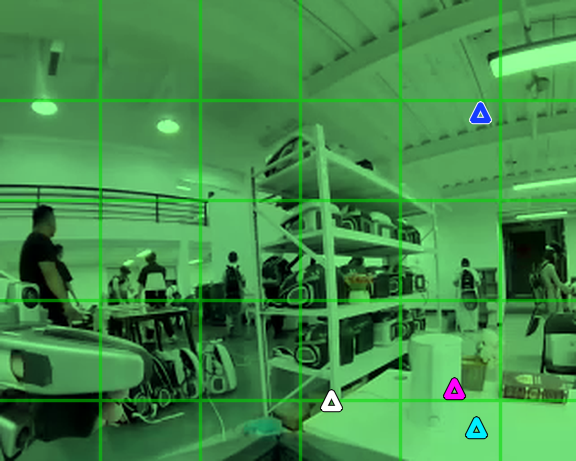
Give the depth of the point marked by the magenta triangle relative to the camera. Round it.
0.6 m
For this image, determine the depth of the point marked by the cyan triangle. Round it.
0.5 m
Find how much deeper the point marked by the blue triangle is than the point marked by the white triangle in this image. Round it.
1.4 m
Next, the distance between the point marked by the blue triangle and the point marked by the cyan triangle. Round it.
3.3 m
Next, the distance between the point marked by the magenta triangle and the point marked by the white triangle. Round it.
1.0 m
